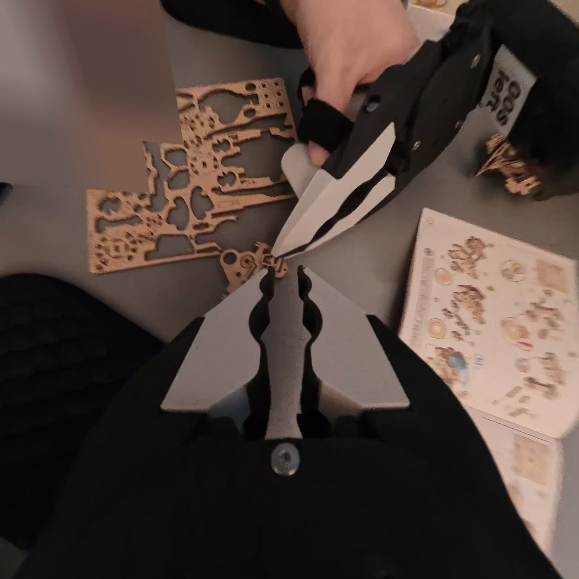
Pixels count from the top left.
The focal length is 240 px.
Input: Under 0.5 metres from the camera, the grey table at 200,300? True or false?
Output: True.
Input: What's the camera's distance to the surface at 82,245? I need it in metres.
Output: 0.191 metres.
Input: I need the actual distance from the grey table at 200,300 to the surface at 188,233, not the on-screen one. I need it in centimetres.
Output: 5.5 centimetres.
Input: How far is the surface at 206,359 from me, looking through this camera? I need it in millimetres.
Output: 77 millimetres.
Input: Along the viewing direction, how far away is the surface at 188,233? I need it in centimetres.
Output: 19.5 centimetres.
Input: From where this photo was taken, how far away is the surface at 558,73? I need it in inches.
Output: 4.3 inches.
